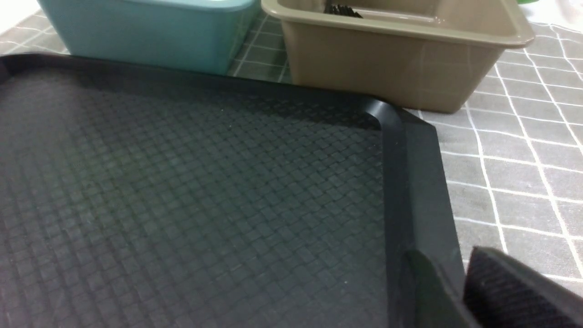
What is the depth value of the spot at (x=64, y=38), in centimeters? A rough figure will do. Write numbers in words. Forty centimetres.
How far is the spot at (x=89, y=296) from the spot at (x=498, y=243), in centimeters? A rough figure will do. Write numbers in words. Twenty-six centimetres.
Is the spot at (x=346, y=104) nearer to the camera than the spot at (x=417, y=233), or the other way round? The spot at (x=417, y=233).
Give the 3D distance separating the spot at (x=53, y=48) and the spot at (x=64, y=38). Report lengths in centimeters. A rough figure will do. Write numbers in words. Six centimetres.
